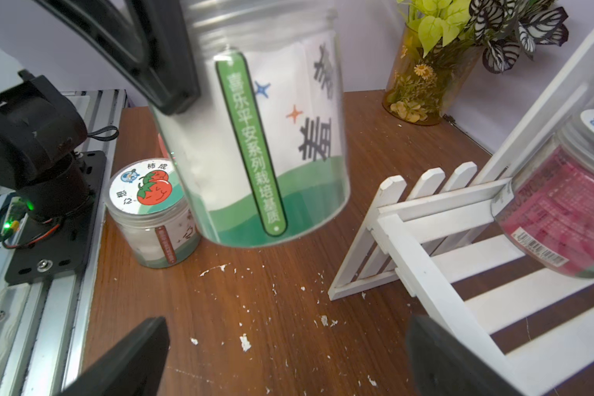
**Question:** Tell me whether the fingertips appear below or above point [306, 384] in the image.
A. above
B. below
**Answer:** A.

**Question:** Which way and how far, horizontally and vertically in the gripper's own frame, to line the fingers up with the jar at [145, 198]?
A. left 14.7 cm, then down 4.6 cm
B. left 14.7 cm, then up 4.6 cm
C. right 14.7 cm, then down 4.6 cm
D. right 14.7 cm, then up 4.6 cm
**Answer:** A.

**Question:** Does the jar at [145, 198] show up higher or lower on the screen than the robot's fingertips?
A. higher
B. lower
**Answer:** A.

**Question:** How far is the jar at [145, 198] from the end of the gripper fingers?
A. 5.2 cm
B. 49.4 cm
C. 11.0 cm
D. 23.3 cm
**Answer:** D.

